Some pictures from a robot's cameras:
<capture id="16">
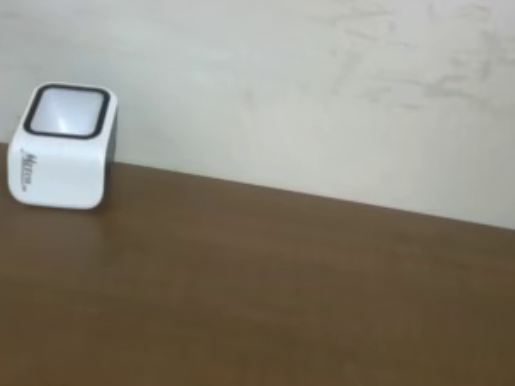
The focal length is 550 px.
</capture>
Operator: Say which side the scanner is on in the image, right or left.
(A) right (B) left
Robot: (B)
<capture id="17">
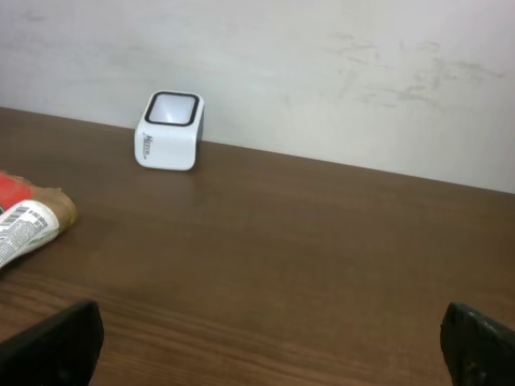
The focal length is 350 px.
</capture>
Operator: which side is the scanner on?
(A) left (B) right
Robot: (A)
